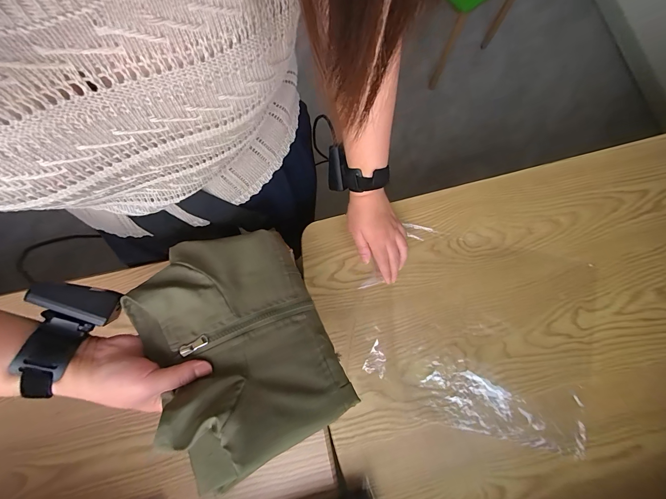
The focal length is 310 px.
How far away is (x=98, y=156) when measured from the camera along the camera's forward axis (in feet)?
0.60

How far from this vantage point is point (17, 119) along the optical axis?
0.14 m

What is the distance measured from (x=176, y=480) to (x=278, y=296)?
0.33m

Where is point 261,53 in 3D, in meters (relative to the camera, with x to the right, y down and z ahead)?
(-0.043, -0.117, 0.185)

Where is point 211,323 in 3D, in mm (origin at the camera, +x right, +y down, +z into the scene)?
(-130, 79, 331)

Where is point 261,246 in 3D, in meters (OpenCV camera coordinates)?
(-0.088, -0.004, 0.384)

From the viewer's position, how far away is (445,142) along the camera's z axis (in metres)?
1.67

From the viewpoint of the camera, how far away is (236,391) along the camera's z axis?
29.4cm

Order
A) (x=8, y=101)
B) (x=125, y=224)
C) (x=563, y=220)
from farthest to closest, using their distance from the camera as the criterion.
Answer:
(x=563, y=220), (x=125, y=224), (x=8, y=101)

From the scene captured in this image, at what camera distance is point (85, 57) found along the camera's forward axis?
143 mm

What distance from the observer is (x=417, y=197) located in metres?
0.55

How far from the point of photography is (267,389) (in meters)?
0.31

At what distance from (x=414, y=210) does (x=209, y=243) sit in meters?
0.34

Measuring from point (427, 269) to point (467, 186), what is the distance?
175 millimetres

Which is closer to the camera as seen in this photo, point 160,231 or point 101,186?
point 101,186

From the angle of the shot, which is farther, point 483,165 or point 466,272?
point 483,165

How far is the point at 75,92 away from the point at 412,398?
20.11 inches

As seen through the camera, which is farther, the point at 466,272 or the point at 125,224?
the point at 466,272

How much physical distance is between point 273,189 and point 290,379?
0.24m

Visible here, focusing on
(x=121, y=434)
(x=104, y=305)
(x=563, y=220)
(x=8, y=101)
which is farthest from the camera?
(x=563, y=220)

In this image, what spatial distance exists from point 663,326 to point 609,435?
200mm

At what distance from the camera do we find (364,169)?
1.385ft

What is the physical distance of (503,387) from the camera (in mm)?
488
